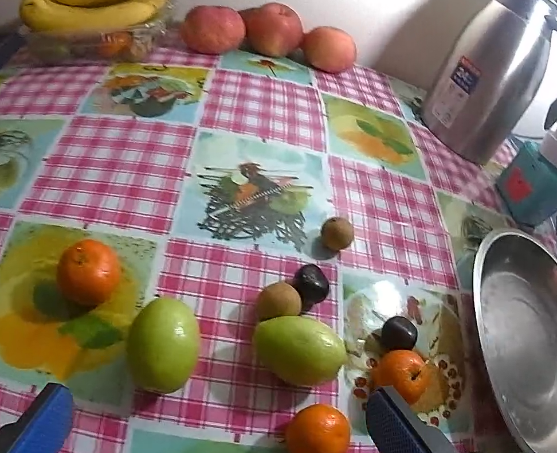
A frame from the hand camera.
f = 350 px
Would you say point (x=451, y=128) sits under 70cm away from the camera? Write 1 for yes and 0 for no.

1

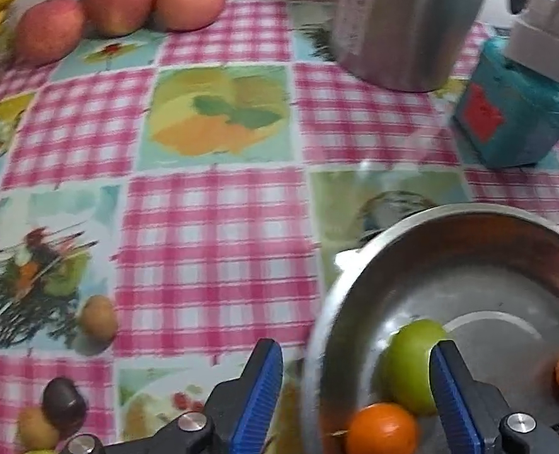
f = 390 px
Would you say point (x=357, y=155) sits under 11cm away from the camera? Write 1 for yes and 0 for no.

0

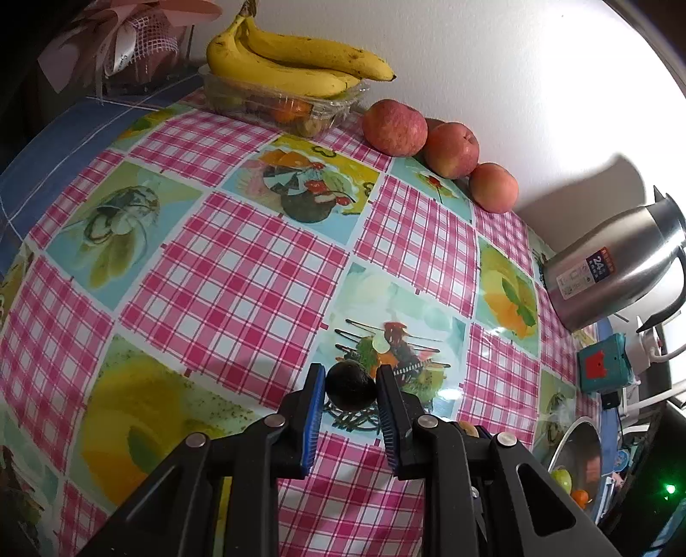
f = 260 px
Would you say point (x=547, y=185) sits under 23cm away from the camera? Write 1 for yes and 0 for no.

0

